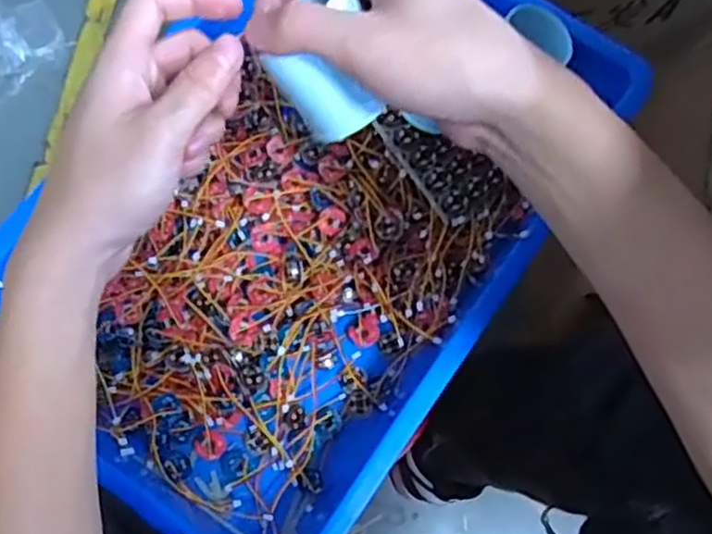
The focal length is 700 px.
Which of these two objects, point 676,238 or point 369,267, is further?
point 369,267

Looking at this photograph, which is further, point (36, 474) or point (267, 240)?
point (267, 240)

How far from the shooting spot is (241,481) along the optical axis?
1.560 ft

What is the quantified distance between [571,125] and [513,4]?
253mm

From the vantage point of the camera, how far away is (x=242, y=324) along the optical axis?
0.496m

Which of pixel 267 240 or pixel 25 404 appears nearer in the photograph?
pixel 25 404

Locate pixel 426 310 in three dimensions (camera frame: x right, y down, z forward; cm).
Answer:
(4.9, 3.2, 51.4)

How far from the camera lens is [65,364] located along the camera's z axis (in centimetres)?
28.0

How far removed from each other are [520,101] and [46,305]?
204 millimetres

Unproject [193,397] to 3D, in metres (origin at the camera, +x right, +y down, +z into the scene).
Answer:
(-0.115, 0.092, 0.479)

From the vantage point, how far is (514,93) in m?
0.280

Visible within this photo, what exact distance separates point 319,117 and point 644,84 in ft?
0.933

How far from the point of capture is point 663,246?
28.0 centimetres

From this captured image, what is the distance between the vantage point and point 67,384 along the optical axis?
281mm

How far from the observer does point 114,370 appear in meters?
0.484

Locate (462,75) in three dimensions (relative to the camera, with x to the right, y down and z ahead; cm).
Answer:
(3.9, -7.2, 27.9)

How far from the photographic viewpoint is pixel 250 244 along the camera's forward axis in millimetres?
515

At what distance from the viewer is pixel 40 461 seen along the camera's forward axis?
0.889 feet

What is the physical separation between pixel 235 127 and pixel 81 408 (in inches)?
11.45

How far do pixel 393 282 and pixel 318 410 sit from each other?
0.106m

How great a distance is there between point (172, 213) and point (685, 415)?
0.349 metres
